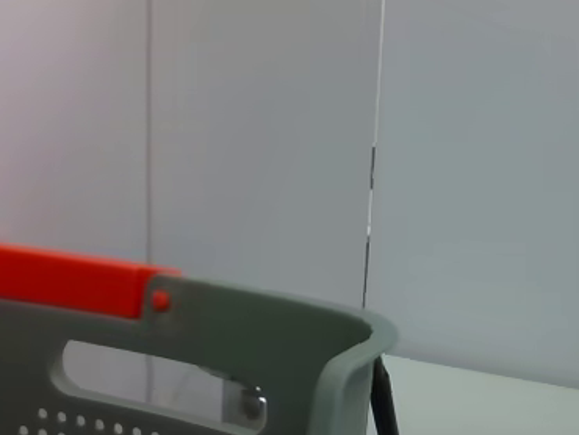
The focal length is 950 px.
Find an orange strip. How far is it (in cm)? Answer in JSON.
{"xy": [22, 274], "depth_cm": 43.2}
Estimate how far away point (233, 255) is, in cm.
72.7
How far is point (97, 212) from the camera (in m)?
0.566
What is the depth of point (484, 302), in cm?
94.8
